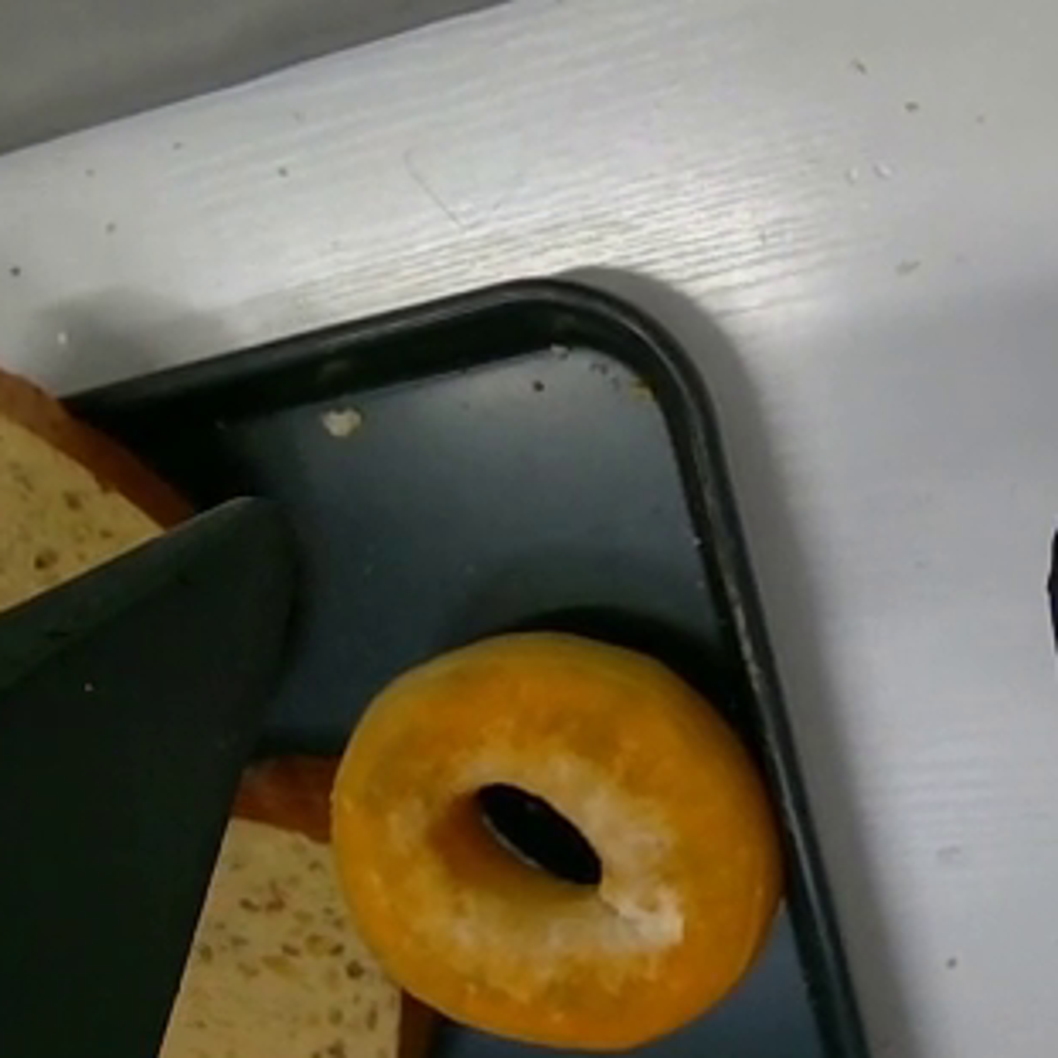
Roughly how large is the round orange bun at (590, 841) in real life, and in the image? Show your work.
Real size ≈ 9.3 cm
Opposite edges: (338, 841), (777, 841)
Apparent size = 777 - 338 = 439 px
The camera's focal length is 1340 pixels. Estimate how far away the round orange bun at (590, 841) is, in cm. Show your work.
Distance from the camera = focal length * real size / apparent size = 1340 * 9.3 / 439 = 28.4 cm
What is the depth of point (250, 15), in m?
0.301
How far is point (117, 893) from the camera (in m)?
0.110
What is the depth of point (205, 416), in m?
0.320
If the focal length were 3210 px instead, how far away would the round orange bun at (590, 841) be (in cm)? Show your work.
Distance from the camera = focal length * real size / apparent size = 3210 * 9.3 / 439 = 68.0 cm
